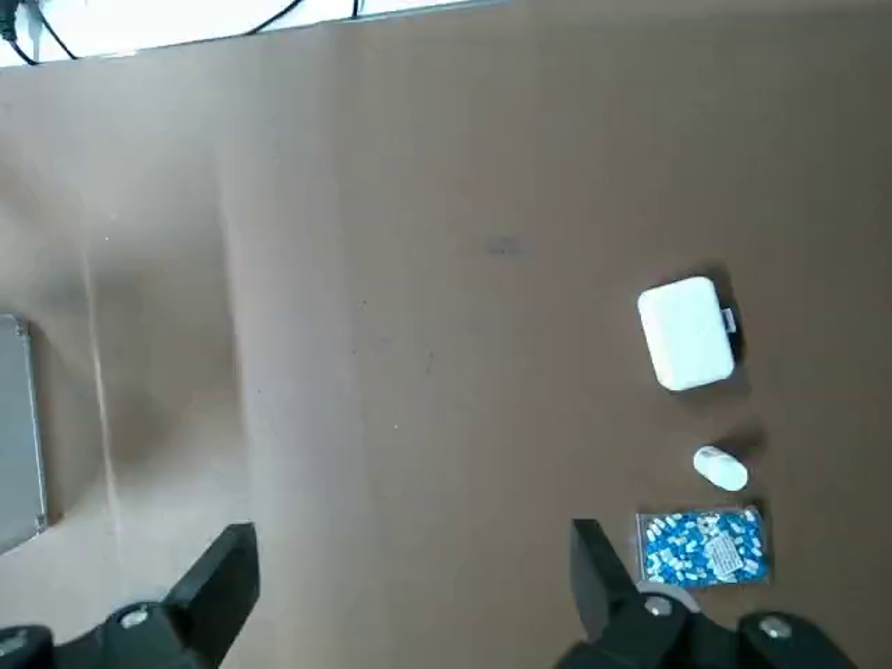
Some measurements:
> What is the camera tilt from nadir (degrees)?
3°
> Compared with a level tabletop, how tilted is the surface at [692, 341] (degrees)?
1°
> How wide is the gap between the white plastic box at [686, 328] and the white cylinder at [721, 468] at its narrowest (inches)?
3 inches
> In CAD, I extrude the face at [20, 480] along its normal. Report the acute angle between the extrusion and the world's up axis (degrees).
88°
